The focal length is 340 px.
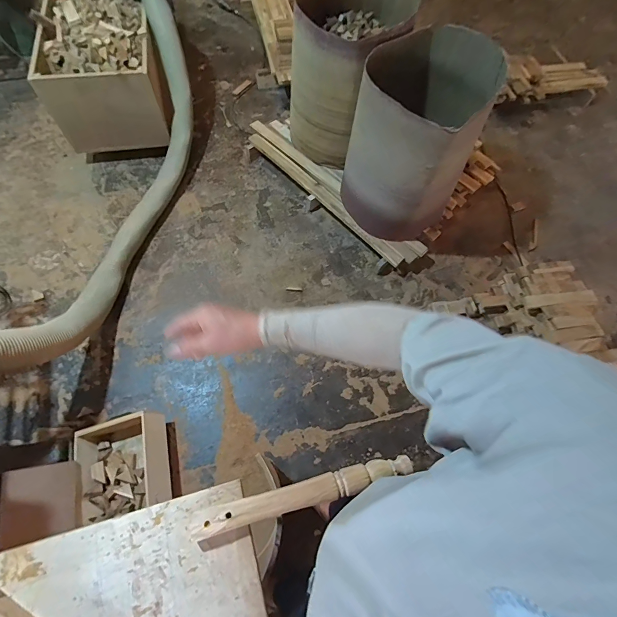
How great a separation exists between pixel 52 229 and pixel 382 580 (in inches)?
92.76

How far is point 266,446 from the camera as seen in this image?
1.49 m

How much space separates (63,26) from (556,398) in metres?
2.82

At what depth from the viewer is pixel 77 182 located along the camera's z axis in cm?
209.7

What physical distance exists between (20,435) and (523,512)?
6.306ft

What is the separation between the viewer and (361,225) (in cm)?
188.2

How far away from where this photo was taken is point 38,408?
1545mm

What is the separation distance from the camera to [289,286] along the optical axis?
1.84 meters

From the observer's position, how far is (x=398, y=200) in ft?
5.23

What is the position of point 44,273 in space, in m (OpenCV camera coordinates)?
(-1.420, -0.188, 1.809)

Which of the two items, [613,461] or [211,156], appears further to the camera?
[211,156]

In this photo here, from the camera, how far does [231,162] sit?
220.6 centimetres

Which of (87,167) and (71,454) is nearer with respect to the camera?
(71,454)

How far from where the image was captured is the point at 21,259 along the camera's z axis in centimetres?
183.4

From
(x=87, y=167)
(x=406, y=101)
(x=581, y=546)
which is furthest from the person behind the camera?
(x=87, y=167)

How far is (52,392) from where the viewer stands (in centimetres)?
155.2

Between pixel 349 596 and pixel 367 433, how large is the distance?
1.26 m

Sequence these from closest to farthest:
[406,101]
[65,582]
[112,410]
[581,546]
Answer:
[581,546], [65,582], [112,410], [406,101]

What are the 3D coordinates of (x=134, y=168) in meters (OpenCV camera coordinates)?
(-1.125, -0.906, 2.178)

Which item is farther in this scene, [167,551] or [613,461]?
[167,551]

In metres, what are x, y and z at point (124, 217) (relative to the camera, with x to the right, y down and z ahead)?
(-1.094, -0.542, 2.004)

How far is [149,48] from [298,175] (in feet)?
3.54

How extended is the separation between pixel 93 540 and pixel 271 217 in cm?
176.8
